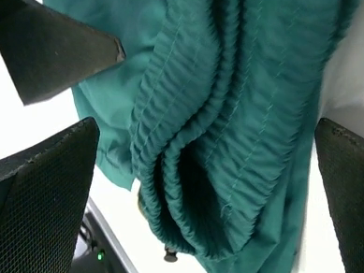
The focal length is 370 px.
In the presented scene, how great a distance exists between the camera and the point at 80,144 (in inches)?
5.51

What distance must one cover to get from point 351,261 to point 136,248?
370mm

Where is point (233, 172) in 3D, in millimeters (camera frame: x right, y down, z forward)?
(25, 16, 173)

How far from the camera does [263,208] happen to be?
17.5 centimetres

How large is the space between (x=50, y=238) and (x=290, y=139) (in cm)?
9.4

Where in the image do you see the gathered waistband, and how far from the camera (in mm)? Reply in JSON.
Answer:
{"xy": [249, 77], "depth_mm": 152}

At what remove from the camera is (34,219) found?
0.104 meters

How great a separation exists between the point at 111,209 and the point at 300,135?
395 millimetres

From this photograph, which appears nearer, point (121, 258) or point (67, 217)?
point (67, 217)

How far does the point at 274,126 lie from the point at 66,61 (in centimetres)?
12.5

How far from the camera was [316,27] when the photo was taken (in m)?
0.118

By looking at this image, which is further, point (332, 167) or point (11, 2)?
point (11, 2)

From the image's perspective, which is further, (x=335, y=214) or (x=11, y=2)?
(x=11, y=2)

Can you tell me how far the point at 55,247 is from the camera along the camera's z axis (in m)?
0.119

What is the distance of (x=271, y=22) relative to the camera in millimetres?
132

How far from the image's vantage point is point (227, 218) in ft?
0.628

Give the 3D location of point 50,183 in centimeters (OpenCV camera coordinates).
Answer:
(-3.9, 1.4, 11.4)

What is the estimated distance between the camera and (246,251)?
19.5 centimetres
